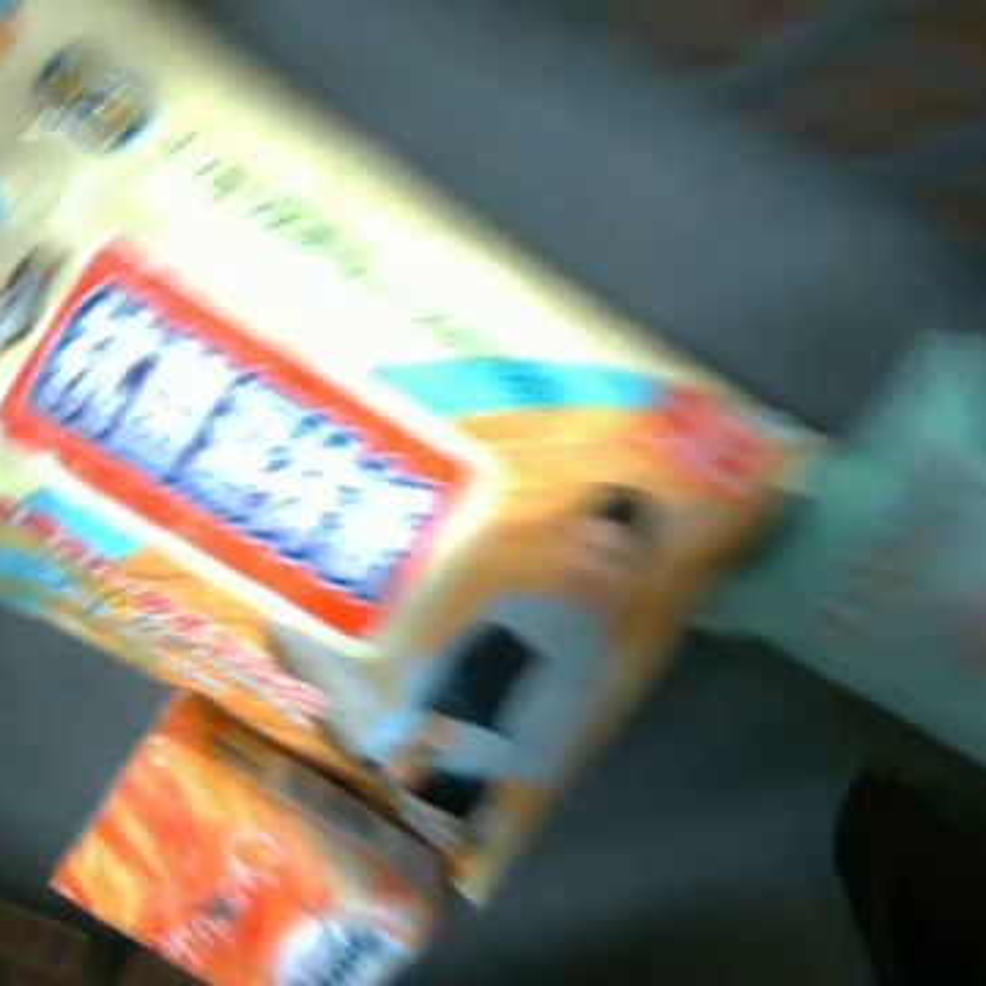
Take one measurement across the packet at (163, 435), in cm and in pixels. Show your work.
Physical size ≈ 12.1 cm
Endpoints: (68, 629), (322, 116)
Size in the image = √((322 − 68)² + (629 − 116)²) = 572 px
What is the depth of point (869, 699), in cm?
21.2
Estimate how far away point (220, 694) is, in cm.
19.7
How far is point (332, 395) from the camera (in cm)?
17.6
